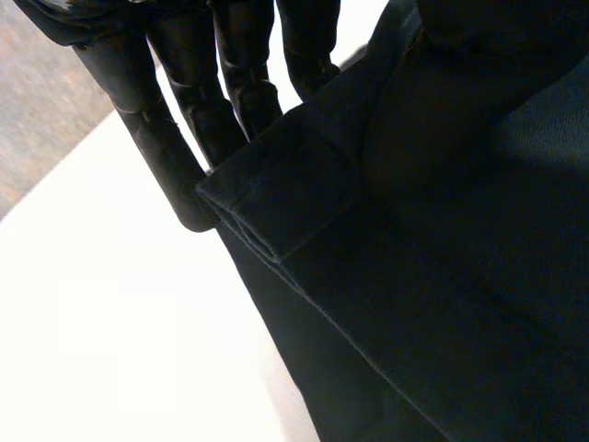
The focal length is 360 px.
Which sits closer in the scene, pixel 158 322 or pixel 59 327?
pixel 158 322

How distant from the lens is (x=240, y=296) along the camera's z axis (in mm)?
192

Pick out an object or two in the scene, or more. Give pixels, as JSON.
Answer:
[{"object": "stitched hem", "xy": [275, 197]}]

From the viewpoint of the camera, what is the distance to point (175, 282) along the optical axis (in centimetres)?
22.7

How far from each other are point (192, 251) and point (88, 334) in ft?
0.319

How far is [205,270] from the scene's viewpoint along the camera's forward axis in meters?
0.218

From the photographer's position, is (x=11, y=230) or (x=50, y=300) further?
(x=11, y=230)

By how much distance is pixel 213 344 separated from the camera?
183 mm

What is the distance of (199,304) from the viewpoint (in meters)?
0.205

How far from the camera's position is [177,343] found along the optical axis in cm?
19.6

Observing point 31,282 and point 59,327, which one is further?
point 31,282

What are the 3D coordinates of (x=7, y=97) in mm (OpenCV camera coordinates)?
(-385, -170, 479)

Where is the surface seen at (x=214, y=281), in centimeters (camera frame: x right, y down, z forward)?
(-4.6, 3.3, 20.9)

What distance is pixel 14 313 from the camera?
341 millimetres

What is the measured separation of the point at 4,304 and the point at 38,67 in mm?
315

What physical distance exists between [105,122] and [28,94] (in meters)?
0.097

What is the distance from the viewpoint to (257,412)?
6.00 inches

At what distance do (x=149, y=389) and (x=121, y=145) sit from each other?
324mm
